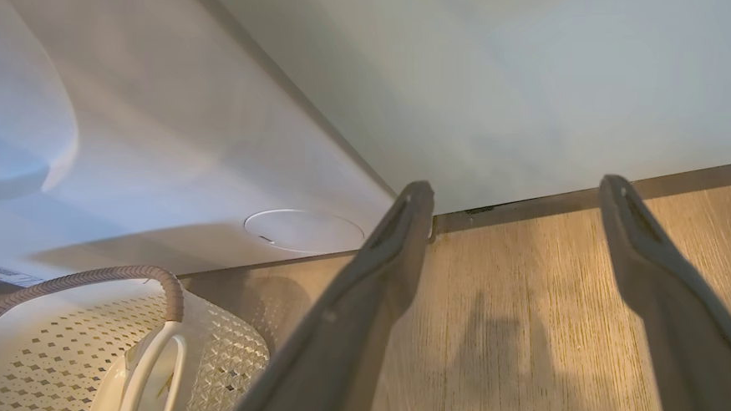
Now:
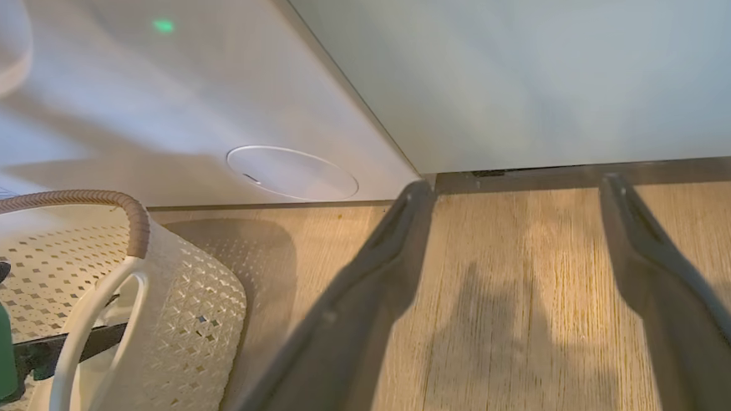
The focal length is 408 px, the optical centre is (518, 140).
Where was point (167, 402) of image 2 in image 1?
out of view
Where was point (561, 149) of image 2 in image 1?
[539, 183]
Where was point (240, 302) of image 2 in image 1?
[264, 355]
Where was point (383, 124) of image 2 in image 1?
[384, 178]
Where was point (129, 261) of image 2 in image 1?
[170, 325]
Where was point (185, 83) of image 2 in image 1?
[212, 163]
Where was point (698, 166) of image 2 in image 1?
[663, 182]
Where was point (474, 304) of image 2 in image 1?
[480, 329]
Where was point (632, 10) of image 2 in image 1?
[574, 71]
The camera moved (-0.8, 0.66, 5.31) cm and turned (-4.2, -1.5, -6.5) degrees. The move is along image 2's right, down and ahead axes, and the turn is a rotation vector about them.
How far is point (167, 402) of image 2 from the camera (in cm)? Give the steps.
Same point in image 1: out of view, so can't triangulate
Depth ≈ 30.2 cm
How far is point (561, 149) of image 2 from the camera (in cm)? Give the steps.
Same point in image 1: (539, 183)
Lens distortion: small
Without the rotation = (539, 183) rotated by (4.2, 1.5, 6.5) degrees = (546, 156)
Disparity in x = 546 - 561 = -15 px
Pixels from centre = 546 - 518 = 28 px
Depth = (focal length * move right - pixels from centre * move ahead) / disparity = (408 * (-0.8) - 28 * 5.31) / (-15) = (-326.4 - 148.68) / (-15) = -475.08 / (-15) = 31.7 cm
